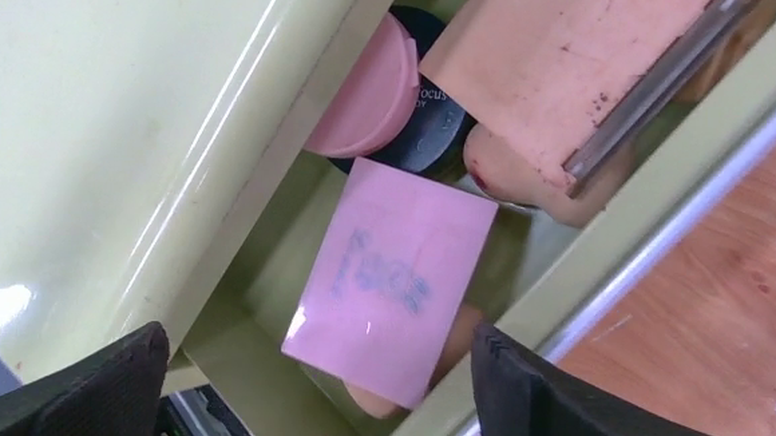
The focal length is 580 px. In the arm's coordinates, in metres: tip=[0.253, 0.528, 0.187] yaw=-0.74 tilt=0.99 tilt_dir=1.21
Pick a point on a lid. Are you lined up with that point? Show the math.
Lid: pixel (363, 121)
Going straight down, the gripper lands at: (396, 326)
Offset right in the picture: about -0.008 m
Offset up in the picture: about 0.068 m
Picture right, in the arm's axes = (cos(yaw), sin(yaw)) = (cos(-0.74), sin(-0.74)) = (0.738, -0.674)
Picture up, in the arm's axes = (-sin(yaw), cos(yaw)) = (0.674, 0.738)
Move = offset right * picture right + offset up * picture up = -0.008 * (0.738, -0.674) + 0.068 * (0.674, 0.738) = (0.040, 0.056) m
Goal = tip + move = (0.253, 0.528) + (0.040, 0.056) = (0.293, 0.584) m
Distance to move = sqrt(0.040^2 + 0.056^2) = 0.069 m
Lined up (within 0.02 m)? 0.069 >= 0.02, so no
